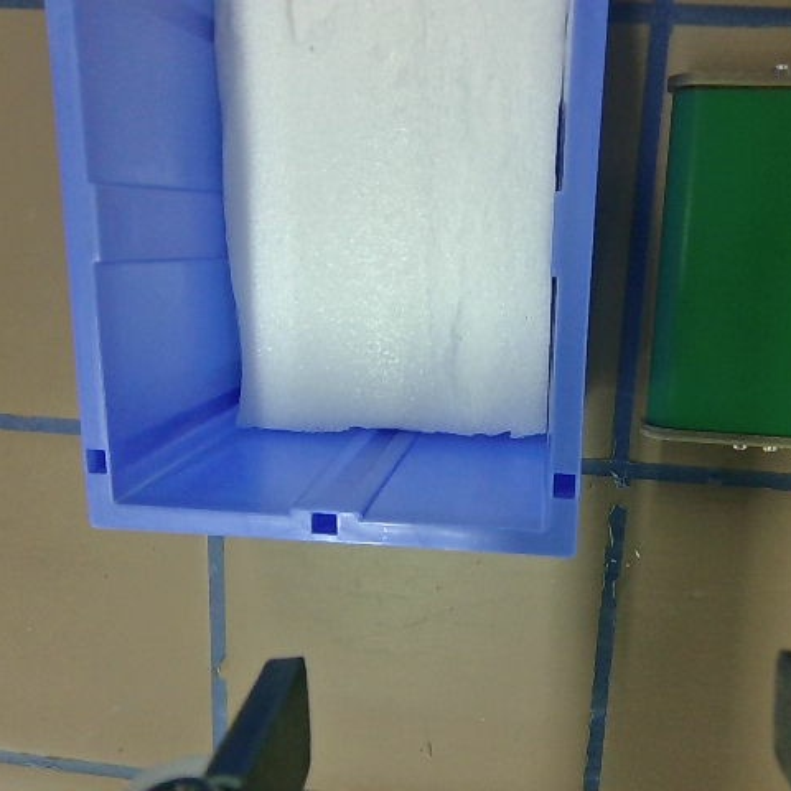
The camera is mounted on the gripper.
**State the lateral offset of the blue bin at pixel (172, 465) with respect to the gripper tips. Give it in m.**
Left: 0.156 m.

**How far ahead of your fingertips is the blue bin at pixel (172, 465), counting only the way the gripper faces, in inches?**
~7.7 in.

